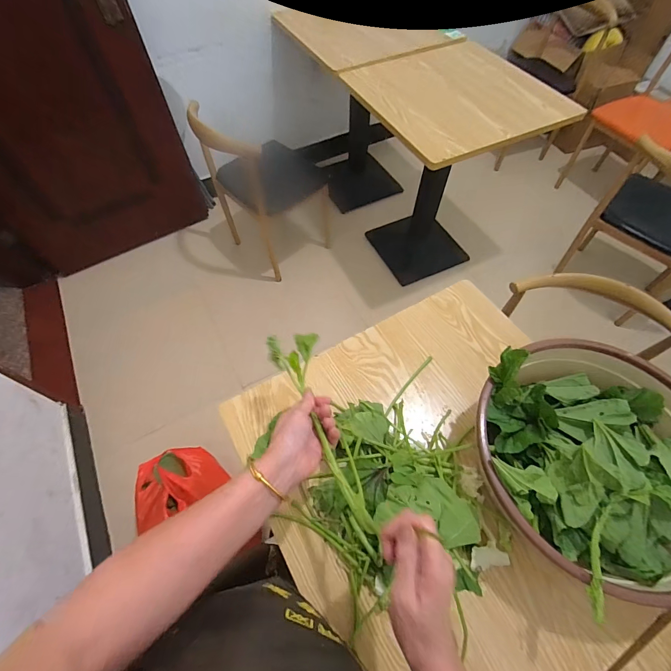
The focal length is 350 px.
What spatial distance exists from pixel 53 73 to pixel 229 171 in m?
0.646

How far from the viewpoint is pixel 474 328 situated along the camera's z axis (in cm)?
72.6

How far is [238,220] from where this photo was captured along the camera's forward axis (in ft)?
5.939

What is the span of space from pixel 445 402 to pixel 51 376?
1.679 meters

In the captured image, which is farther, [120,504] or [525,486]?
[120,504]

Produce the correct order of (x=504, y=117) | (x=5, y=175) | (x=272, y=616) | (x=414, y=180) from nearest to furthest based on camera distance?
(x=272, y=616)
(x=504, y=117)
(x=5, y=175)
(x=414, y=180)

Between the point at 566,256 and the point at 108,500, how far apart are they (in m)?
2.120

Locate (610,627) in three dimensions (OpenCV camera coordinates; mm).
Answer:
(362, 384, 465)

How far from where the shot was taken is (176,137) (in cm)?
152.1

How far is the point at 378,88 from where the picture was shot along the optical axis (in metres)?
1.176

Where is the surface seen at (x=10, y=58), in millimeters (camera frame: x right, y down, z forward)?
(-1085, -924, 1180)

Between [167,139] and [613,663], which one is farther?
[167,139]

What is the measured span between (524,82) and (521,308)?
41.55 inches

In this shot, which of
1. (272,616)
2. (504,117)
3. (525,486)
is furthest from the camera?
(504,117)

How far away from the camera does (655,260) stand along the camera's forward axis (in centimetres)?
138.6

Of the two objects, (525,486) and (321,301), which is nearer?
(525,486)

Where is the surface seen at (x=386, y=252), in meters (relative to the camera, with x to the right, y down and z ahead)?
(0.249, -0.400, 1.718)

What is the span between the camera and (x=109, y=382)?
58.50 inches

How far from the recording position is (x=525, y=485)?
1.462ft

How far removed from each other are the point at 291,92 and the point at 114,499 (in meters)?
1.975

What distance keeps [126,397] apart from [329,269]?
3.482ft

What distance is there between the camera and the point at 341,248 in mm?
1755

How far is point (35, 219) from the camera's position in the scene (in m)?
1.441
